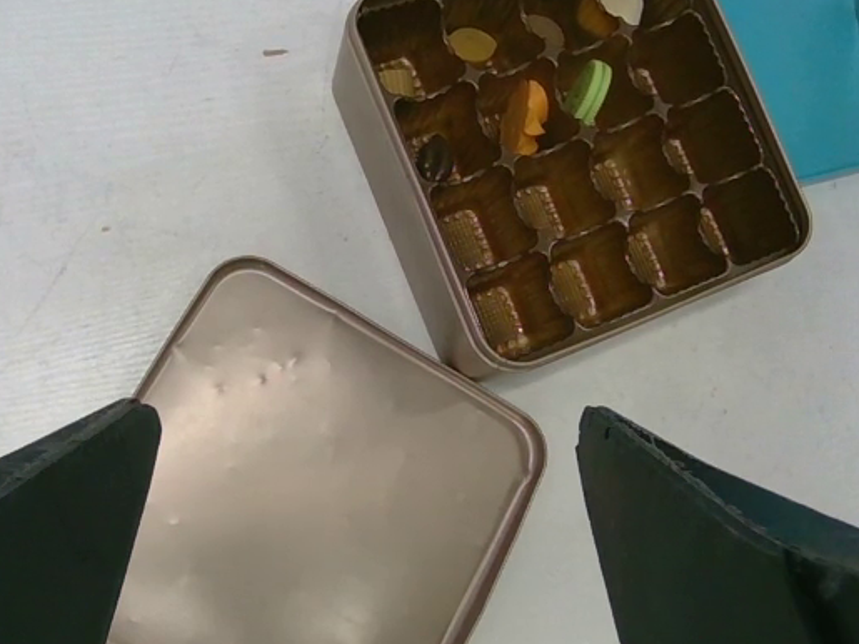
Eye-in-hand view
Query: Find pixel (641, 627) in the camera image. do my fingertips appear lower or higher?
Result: higher
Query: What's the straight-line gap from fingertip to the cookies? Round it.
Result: 9 inches
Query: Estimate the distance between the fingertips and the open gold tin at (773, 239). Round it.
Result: 12 inches
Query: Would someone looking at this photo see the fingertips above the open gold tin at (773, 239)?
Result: no
